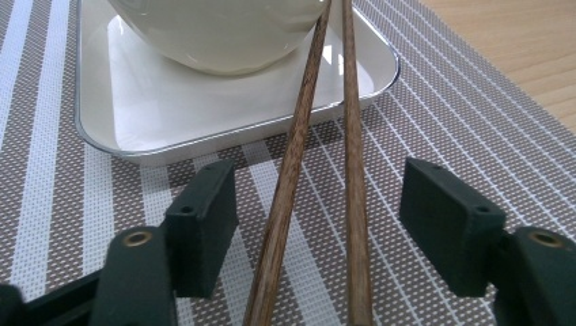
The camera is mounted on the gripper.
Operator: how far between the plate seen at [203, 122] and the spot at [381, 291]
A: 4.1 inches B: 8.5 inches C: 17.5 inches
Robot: A
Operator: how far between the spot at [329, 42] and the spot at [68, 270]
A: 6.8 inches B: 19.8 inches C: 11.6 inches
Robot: A
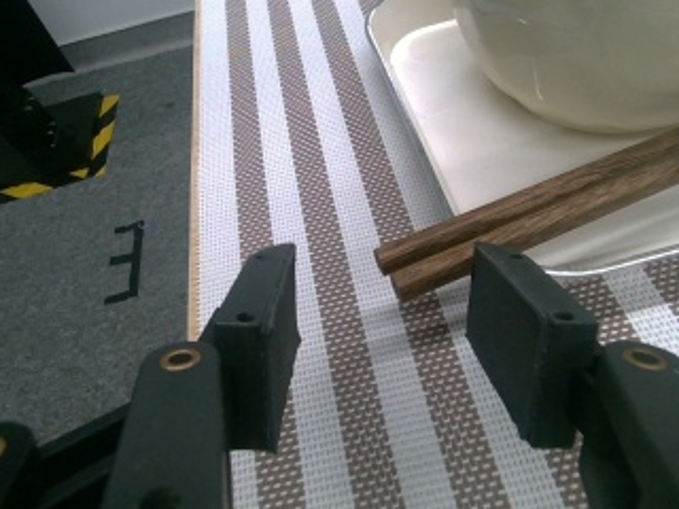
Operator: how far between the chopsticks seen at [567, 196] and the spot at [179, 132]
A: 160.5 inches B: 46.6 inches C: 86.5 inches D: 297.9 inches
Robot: B
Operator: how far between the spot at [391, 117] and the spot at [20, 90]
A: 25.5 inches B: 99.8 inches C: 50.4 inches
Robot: C
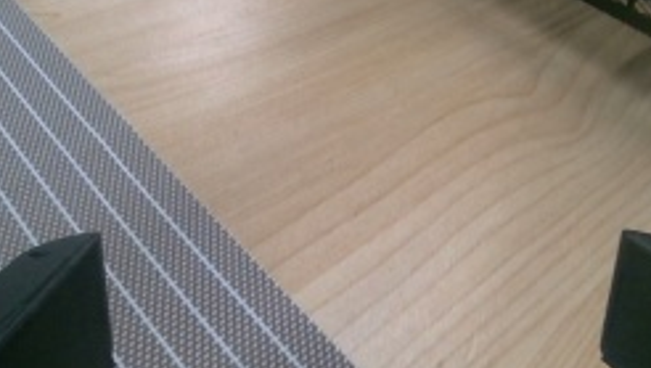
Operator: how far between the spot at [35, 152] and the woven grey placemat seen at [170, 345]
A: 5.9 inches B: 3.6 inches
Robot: B
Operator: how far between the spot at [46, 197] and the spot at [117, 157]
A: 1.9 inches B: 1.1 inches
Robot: B
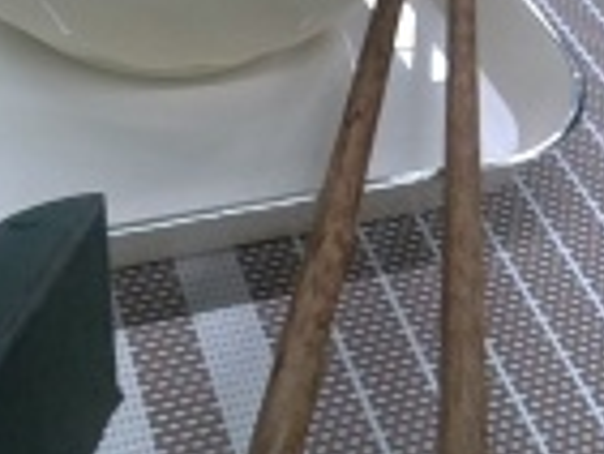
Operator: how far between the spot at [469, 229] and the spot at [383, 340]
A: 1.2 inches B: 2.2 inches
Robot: A
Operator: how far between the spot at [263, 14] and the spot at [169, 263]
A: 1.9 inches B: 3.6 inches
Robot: A
